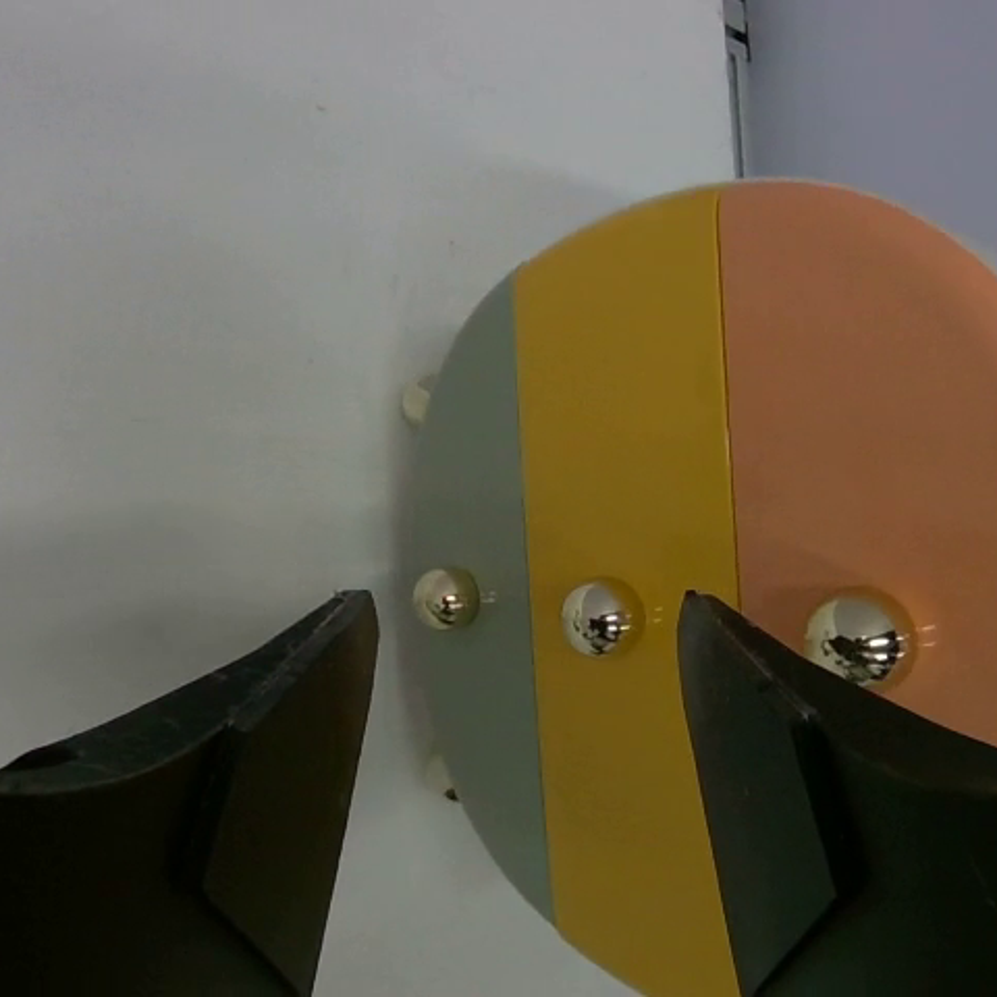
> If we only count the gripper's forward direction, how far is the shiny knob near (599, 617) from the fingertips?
Roughly 1.5 in.
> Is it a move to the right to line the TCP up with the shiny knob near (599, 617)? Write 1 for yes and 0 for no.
1
